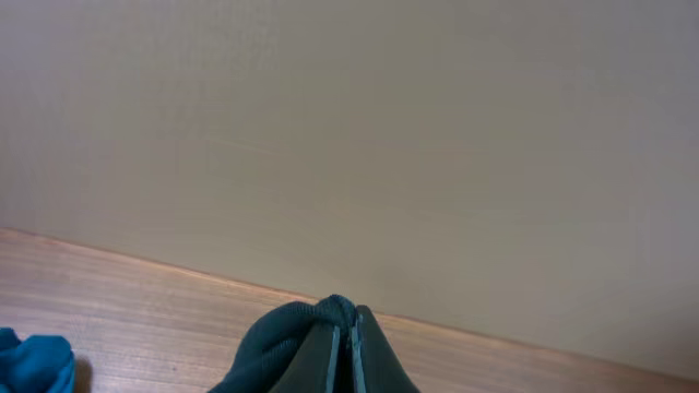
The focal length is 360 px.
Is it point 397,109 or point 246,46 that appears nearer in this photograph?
point 246,46

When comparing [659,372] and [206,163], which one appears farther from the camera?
[659,372]

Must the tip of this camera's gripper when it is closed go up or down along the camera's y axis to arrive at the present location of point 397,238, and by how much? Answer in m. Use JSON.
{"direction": "down", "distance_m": 0.027}

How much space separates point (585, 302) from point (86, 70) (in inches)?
30.56

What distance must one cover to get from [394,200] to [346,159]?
0.290ft

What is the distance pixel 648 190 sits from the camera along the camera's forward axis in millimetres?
441

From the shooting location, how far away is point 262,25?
0.352m

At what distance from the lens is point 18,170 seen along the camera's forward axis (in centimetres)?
48.7

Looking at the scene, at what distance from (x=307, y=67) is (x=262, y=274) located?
1.155ft

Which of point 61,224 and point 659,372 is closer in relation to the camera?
point 61,224

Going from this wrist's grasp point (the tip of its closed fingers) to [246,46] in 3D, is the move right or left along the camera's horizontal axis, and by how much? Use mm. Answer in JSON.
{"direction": "left", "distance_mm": 107}

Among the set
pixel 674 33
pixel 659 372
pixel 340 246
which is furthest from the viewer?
pixel 659 372

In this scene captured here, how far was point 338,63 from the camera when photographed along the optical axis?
14.62 inches

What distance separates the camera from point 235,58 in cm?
37.4

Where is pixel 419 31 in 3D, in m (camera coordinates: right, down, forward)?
(0.068, -0.163, 0.347)

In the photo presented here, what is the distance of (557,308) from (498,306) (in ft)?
0.322

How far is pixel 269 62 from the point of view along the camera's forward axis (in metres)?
0.375

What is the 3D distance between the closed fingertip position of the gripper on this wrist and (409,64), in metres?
0.328

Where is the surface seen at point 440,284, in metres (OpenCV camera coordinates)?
(0.146, 0.141, 0.573)

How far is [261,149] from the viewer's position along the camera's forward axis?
1.452ft

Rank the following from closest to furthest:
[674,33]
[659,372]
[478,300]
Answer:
[674,33], [478,300], [659,372]

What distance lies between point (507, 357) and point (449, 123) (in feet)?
1.487

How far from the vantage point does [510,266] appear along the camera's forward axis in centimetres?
53.9

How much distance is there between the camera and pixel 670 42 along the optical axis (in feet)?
1.105

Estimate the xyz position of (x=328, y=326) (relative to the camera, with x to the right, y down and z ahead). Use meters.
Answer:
(-0.005, 0.029, 0.078)

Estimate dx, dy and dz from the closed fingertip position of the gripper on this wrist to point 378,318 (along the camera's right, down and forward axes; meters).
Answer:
(0.049, 0.176, 0.516)

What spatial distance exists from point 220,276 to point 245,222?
5.36 inches
